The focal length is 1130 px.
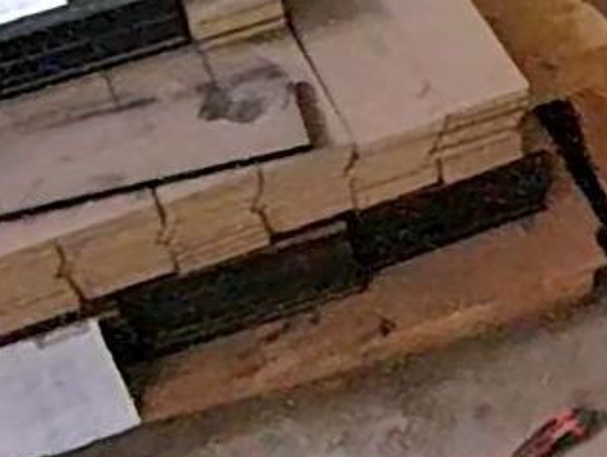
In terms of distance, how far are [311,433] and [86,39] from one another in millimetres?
630

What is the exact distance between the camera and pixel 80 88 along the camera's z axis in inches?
58.76

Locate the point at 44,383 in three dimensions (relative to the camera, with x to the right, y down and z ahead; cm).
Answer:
(-33.3, 20.0, 154.3)

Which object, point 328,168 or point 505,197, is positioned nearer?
point 328,168

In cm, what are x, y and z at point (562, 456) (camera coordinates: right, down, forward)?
(37.1, 32.6, 160.8)

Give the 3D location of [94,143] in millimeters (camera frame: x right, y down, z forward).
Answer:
(-256, -106, 1432)

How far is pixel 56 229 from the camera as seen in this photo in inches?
55.34

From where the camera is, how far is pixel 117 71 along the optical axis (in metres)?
1.50

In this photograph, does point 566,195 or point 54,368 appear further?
point 566,195

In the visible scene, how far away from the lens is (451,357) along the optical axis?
1.68 metres

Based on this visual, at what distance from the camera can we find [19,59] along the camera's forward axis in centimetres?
147.8

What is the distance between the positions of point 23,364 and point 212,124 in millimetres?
393

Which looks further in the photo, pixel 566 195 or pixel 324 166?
pixel 566 195

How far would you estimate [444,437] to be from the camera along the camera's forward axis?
1.62 meters

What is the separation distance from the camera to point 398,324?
167.9 cm

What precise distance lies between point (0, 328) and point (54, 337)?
0.07 metres

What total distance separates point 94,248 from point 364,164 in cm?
36.7

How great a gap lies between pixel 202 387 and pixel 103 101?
0.43 meters

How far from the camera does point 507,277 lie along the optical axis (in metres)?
1.72

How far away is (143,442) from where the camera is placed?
5.361 ft

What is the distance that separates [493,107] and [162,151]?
479mm
